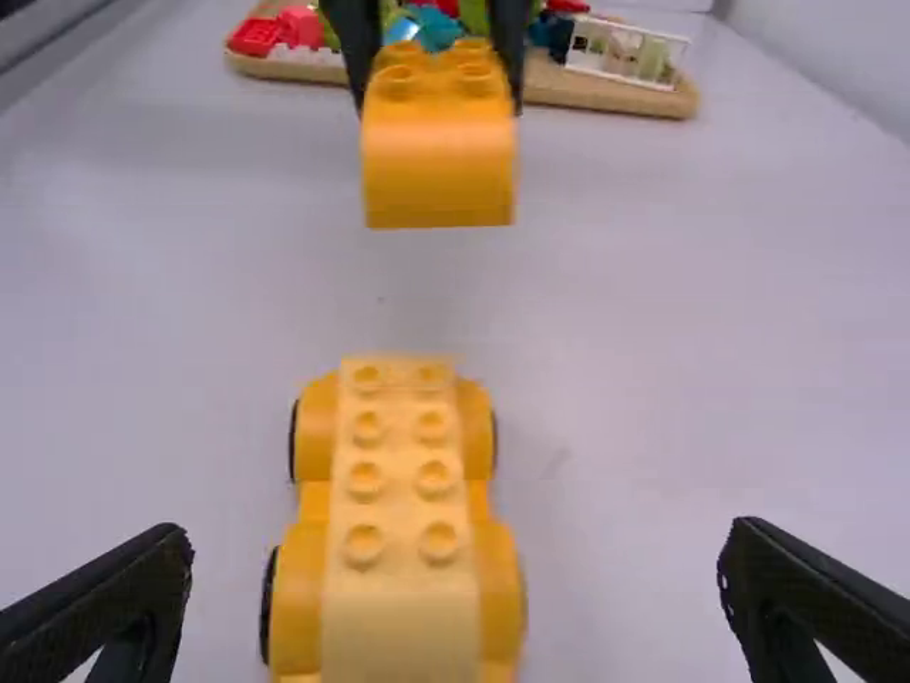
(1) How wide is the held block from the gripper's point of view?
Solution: 1.3 in
